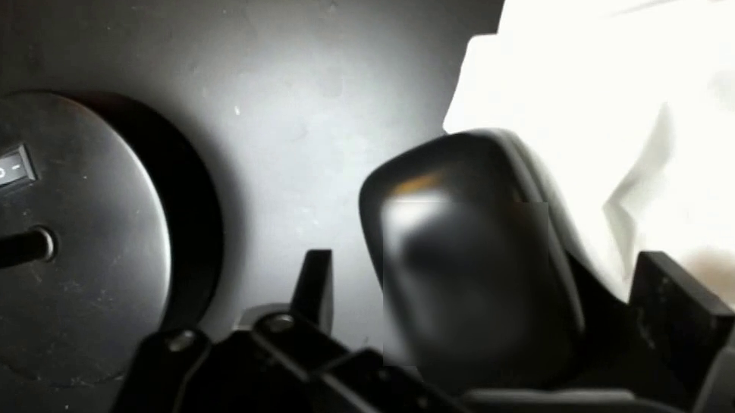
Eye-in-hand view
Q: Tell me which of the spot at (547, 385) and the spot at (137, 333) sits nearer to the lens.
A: The spot at (547, 385).
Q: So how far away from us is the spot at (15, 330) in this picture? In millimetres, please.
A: 230 mm.
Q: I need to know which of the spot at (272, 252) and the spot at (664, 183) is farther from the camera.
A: The spot at (272, 252).
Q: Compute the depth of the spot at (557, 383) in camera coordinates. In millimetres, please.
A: 183 mm.
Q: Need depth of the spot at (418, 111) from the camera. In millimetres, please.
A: 201 mm.
